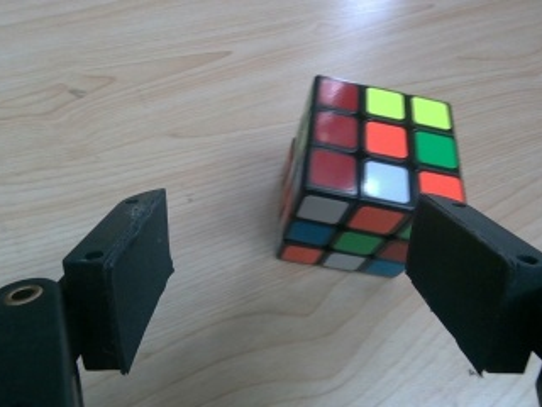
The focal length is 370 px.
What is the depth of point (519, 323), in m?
0.069
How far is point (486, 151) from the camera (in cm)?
21.4
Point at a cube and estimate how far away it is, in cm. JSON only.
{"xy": [373, 146], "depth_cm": 13.0}
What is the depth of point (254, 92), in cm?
21.5
